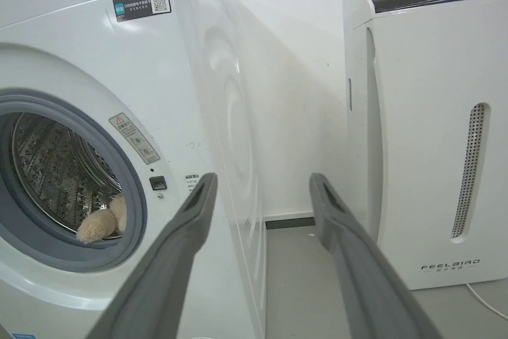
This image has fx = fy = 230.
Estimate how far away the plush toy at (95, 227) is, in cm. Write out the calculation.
True size ≈ 5.9 cm
Endpoints: (89, 214), (101, 238)
Size in pixels = √((101 − 89)² + (238 − 214)²) = 27 px
Distance = focal length × true size / size in pixels = 230 × 5.9 / 27 = 50.3 cm
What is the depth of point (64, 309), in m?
0.459
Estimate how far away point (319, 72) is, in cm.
75.6
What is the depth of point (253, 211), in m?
0.646
